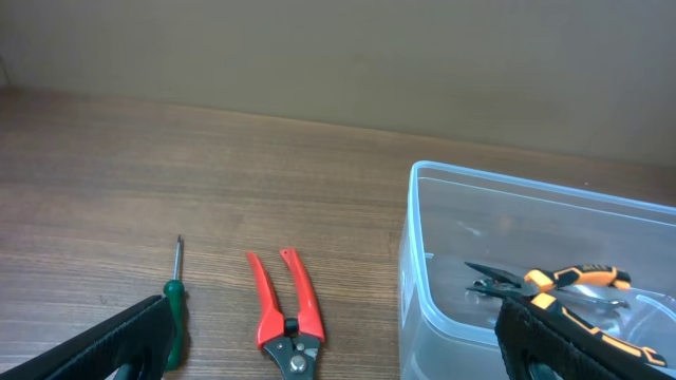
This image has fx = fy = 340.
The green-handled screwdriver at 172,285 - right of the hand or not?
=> no
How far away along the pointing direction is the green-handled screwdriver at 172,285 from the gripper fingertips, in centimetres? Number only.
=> 14.3
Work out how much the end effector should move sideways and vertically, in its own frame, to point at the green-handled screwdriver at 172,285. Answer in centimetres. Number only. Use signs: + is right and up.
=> [-13.4, -11.8]
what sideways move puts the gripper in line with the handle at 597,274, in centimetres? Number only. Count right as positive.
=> +23.4
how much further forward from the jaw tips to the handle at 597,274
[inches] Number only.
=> 6.8
